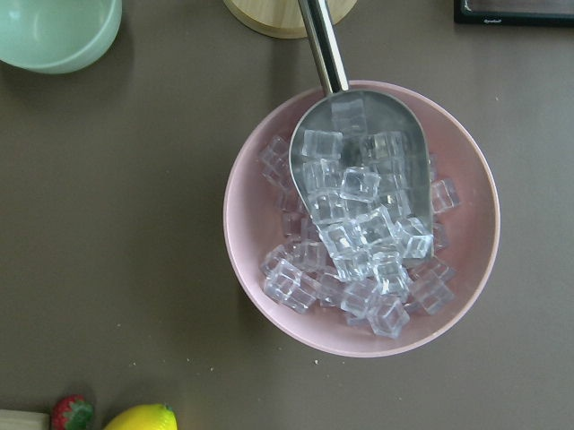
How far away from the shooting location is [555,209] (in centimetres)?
39.2

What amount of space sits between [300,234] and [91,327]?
22.0cm

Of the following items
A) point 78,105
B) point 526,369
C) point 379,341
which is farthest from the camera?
point 78,105

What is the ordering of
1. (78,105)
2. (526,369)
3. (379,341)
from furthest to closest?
(78,105), (526,369), (379,341)

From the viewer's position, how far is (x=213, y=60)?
40.9 centimetres

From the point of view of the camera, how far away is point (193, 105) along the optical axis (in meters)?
0.406

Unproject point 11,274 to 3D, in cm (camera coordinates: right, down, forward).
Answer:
(-26.8, 5.9, 40.0)

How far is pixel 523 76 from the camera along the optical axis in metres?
0.401

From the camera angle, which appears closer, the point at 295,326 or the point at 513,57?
the point at 295,326

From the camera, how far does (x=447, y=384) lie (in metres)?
0.385

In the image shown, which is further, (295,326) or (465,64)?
(465,64)

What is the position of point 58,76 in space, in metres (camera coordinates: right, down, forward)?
(-0.228, -0.136, 0.411)

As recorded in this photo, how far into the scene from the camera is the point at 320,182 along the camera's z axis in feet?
1.022

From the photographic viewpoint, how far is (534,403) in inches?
15.04

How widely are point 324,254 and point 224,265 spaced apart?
0.360ft

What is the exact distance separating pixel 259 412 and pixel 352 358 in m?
0.100

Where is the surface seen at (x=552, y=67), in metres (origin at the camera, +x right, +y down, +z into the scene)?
(0.256, -0.142, 0.401)

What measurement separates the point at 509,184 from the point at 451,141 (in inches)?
4.69

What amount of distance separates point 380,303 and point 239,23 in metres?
0.298

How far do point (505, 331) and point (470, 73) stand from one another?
0.248m

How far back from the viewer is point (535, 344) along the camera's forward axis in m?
0.385

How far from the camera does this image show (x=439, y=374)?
1.266 ft
